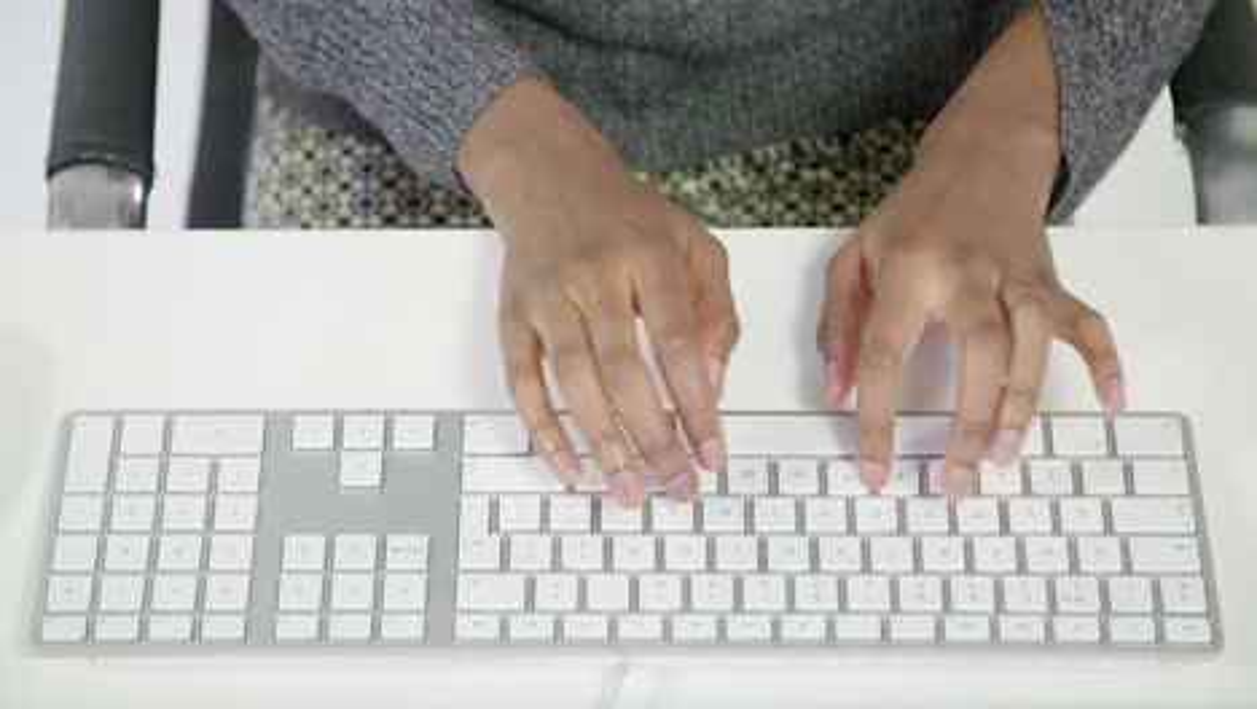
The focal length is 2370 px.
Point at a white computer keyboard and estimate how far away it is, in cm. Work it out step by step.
Location: (597, 557)
Opposite edges: (49, 533), (1201, 549)
Size in the image = √((1201 − 49)² + (549 − 533)²) = 1152 px
Physical size ≈ 41.3 cm
Distance from the camera = focal length × physical size ÷ size in the image = 2370 × 41.3 ÷ 1152 = 85.0 cm
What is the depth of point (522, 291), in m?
0.893
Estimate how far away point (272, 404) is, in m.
0.885
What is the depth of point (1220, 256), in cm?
91.5
